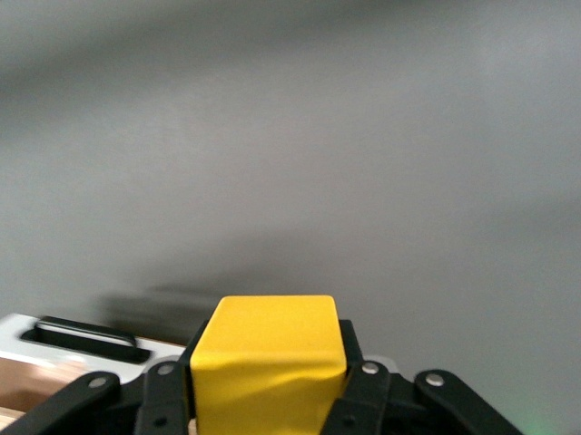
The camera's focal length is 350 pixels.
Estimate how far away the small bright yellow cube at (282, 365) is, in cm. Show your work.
True size ≈ 5.0 cm
Opposite edges: (191, 365), (346, 365)
Size in pixels = 346 - 191 = 155 px
Depth = focal length · true size / size in pixels = 350 · 5.0 / 155 = 11.3 cm
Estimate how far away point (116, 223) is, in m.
0.600
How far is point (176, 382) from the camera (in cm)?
10.9
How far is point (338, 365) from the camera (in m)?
0.113
